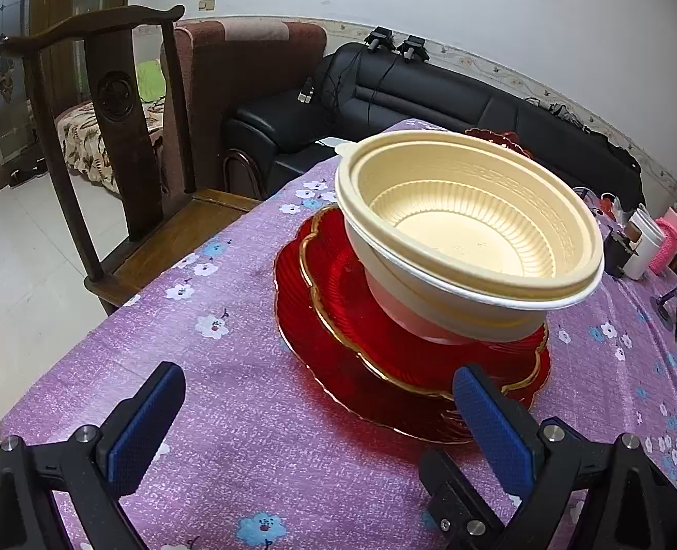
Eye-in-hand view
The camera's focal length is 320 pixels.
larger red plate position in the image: (305, 331)
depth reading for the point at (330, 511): 13cm
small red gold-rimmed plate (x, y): (336, 295)
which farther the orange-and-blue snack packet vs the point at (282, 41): orange-and-blue snack packet not visible
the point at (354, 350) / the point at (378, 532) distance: 11cm
